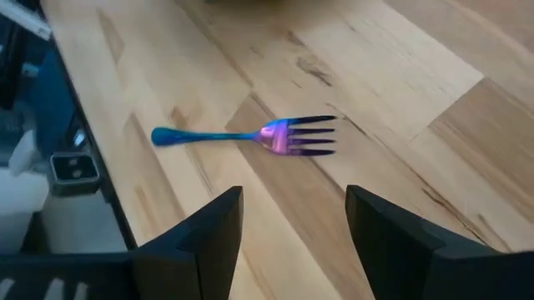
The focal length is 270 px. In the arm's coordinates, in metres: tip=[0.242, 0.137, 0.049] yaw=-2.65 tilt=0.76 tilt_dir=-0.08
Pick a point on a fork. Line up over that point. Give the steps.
Fork: at (273, 137)
Where the gripper would land: (362, 184)
Offset right in the picture ~ -0.060 m
Offset up in the picture ~ 0.031 m
Picture right, in the arm's axes = (cos(yaw), sin(yaw)) = (cos(-2.65), sin(-2.65)) = (-0.882, -0.472)
Picture up, in the arm's axes = (-sin(yaw), cos(yaw)) = (0.472, -0.882)
Move = offset right * picture right + offset up * picture up = -0.060 * (-0.882, -0.472) + 0.031 * (0.472, -0.882) = (0.068, 0.001) m
Target = tip + move = (0.242, 0.137) + (0.068, 0.001) = (0.310, 0.138) m
Length of the move = sqrt(0.068**2 + 0.001**2) = 0.068 m
Lined up before the move (within 0.02 m)? 0.068 >= 0.02, so no
